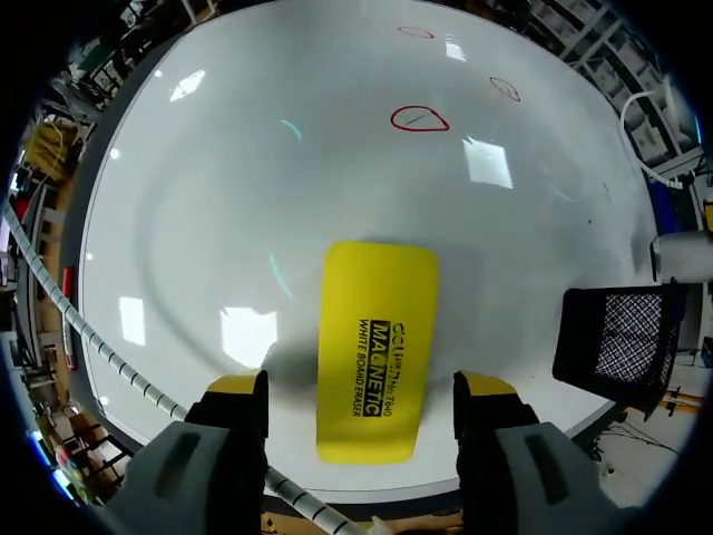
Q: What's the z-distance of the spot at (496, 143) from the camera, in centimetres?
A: 13.5
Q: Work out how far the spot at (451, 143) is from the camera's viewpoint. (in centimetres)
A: 13.2
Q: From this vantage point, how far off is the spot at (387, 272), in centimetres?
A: 9.8
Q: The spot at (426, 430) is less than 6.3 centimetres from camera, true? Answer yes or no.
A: No
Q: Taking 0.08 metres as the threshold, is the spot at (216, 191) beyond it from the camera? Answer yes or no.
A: Yes
